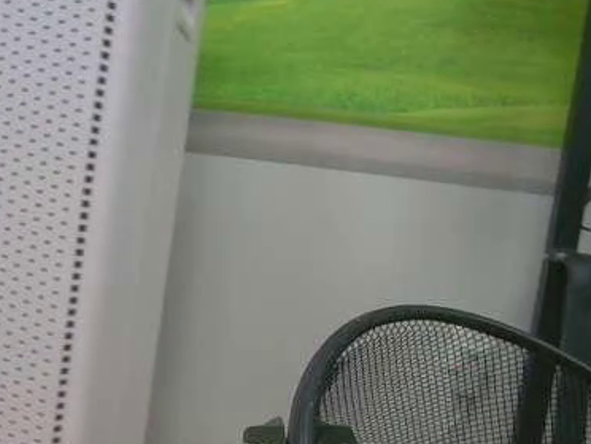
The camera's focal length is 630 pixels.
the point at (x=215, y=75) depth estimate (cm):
123.4
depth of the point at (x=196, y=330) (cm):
120.9
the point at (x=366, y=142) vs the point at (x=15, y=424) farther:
point at (x=366, y=142)
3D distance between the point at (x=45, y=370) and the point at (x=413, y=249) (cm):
71.0
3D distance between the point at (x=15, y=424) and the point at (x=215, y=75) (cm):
76.5
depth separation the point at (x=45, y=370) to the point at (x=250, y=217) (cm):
51.9
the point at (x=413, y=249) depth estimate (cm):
117.6
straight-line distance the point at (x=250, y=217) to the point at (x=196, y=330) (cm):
24.5
